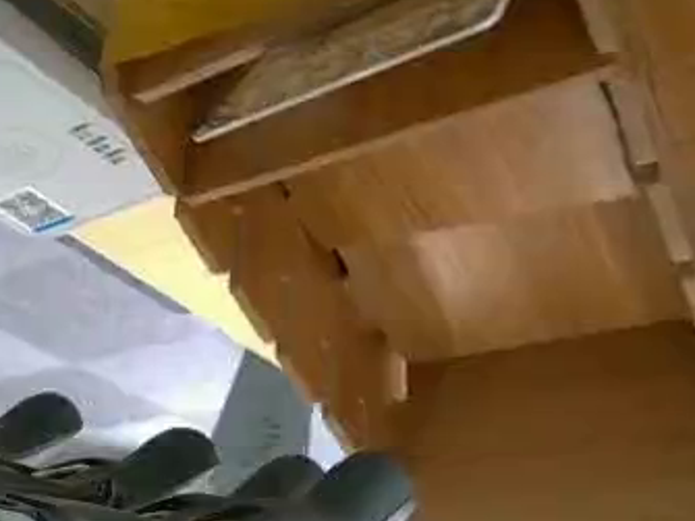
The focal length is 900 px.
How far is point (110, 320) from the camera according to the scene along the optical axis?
7.545 ft

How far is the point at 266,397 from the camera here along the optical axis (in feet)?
4.77

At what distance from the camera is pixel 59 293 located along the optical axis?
2.16 meters

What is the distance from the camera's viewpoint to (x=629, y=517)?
0.825 ft

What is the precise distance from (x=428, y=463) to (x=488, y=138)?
0.363 feet

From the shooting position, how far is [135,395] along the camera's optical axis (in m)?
2.79

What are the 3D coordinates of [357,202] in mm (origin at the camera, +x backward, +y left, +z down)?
(-252, -2, -16)

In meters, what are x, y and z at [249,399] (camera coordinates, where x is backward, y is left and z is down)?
(-1.468, 0.164, 0.227)

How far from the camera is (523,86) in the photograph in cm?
18.0

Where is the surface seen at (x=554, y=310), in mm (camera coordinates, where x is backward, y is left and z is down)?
(-276, -58, 14)

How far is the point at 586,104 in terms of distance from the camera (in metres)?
0.20

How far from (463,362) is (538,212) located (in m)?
0.06

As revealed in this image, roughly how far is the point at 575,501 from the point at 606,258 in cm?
6.6

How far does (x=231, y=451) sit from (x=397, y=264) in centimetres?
121.8

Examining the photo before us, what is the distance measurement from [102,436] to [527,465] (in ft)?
10.25

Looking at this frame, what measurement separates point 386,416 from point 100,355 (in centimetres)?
234.8

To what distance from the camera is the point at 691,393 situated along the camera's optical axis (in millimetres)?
259

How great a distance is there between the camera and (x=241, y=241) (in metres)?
0.23
